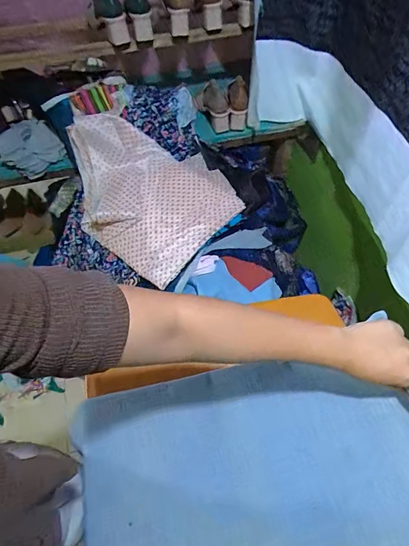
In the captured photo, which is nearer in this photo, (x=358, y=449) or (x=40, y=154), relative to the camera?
(x=358, y=449)

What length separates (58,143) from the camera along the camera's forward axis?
104.6 cm

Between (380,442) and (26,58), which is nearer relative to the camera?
(380,442)

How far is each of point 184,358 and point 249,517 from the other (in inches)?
10.06

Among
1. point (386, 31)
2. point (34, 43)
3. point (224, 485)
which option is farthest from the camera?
point (34, 43)

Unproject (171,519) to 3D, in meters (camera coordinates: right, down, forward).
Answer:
(-0.044, 0.322, 0.460)

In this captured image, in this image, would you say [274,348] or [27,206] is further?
[27,206]

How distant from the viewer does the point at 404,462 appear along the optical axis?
0.40 m

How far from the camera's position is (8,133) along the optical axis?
3.586 feet

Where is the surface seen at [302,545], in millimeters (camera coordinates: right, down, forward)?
(113, 315, 406)

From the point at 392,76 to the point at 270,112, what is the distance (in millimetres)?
410

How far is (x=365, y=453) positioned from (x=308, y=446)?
6.8 cm

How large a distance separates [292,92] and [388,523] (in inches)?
42.44

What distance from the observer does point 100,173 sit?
98.0cm

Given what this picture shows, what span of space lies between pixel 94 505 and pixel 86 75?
1.09m

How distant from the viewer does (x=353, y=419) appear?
0.45 metres

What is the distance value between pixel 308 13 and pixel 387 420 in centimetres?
100.1

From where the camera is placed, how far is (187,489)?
0.47 meters

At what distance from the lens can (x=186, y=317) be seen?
0.32 m

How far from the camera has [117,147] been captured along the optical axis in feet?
3.14

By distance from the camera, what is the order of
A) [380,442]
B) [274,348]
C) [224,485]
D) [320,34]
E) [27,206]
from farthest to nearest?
[27,206], [320,34], [224,485], [380,442], [274,348]

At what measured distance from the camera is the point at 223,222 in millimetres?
872

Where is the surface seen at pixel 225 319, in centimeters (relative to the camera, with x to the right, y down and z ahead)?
(2.0, 4.5, 33.4)
